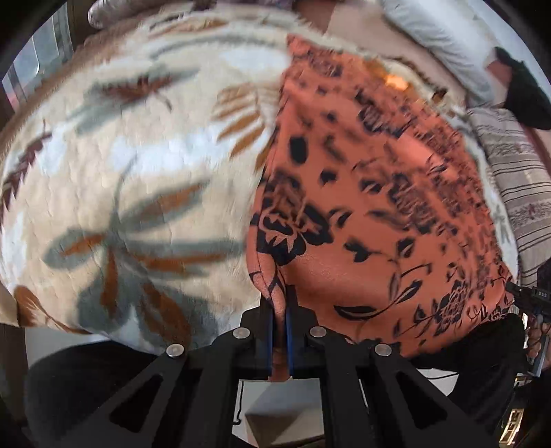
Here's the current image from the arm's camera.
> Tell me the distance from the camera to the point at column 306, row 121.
0.168 m.
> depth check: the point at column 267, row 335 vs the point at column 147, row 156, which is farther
The point at column 147, row 156.
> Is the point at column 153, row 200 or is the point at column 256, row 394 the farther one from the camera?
The point at column 256, row 394.
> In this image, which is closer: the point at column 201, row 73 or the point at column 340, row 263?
The point at column 340, row 263.
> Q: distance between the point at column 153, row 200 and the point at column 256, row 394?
0.534 m.
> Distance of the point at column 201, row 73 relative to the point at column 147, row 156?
0.135 m.
